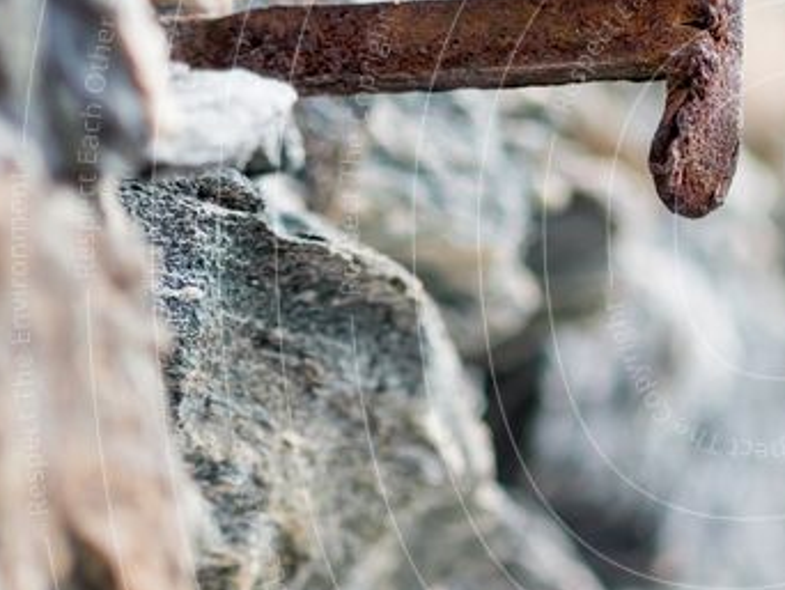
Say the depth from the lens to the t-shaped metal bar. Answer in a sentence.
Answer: In camera coordinates, the t-shaped metal bar has a depth of 46.6cm.
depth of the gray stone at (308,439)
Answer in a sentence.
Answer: The distance from the camera to the gray stone at (308,439) is 52.6cm.
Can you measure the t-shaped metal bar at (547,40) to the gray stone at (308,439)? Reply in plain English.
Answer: Straight-line distance, the t-shaped metal bar at (547,40) to the gray stone at (308,439): 10.2cm.
